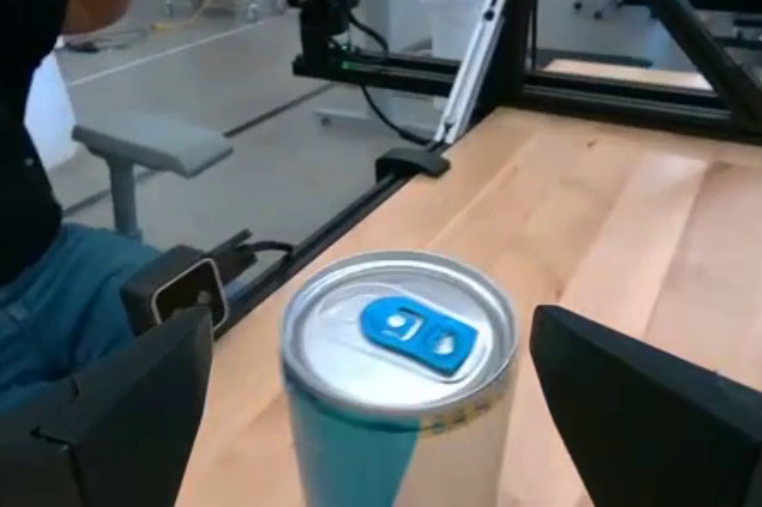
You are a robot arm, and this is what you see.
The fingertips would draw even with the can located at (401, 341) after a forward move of 0.5 cm.
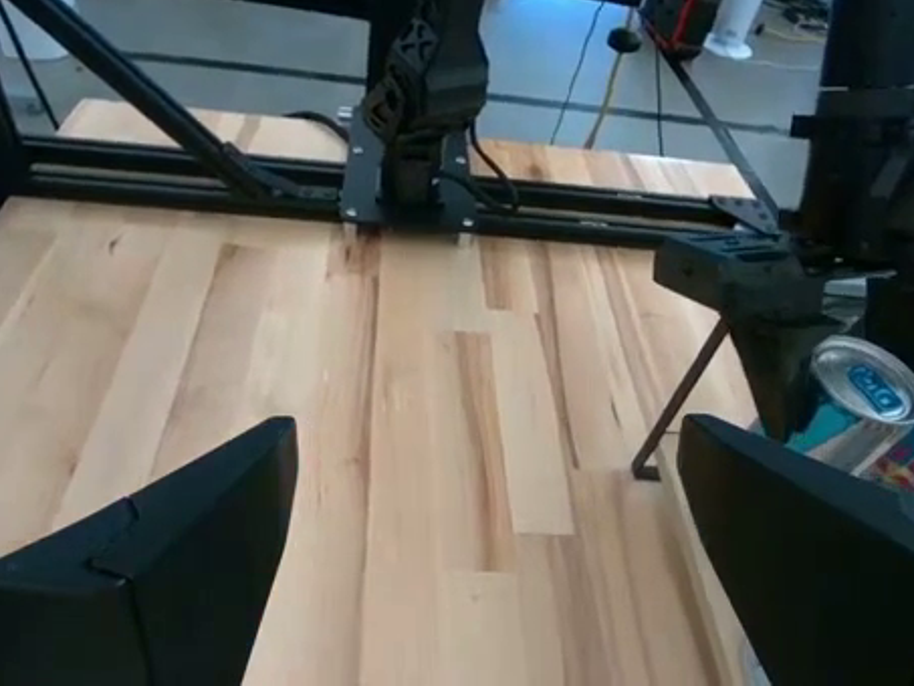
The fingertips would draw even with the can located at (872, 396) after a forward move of 16.7 cm.
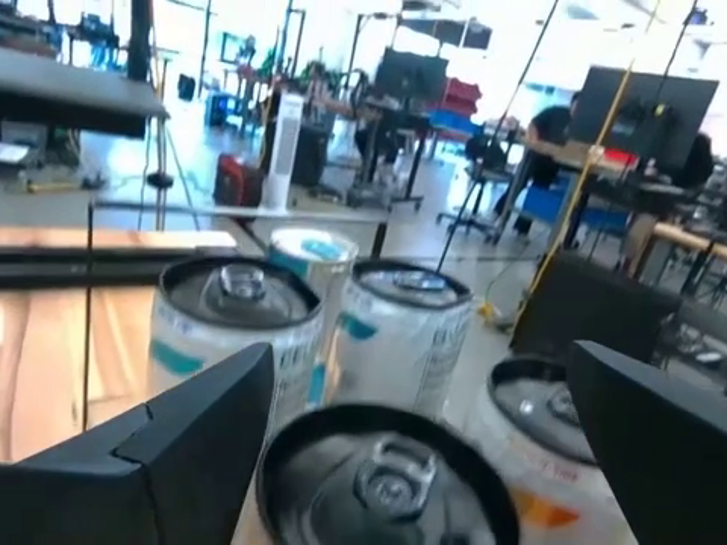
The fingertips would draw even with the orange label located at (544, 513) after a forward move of 0.5 cm.
